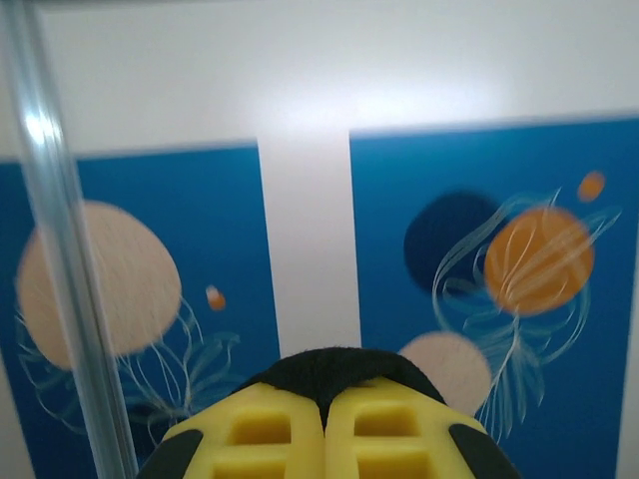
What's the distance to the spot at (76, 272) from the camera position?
~53.2 cm
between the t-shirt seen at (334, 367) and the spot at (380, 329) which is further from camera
the spot at (380, 329)
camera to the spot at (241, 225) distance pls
~54.8 cm
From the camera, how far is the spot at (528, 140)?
~53.3 cm
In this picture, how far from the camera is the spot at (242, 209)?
~54.4 cm
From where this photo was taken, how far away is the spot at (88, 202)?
~53.6 cm
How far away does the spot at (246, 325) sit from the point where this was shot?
~58.1 cm
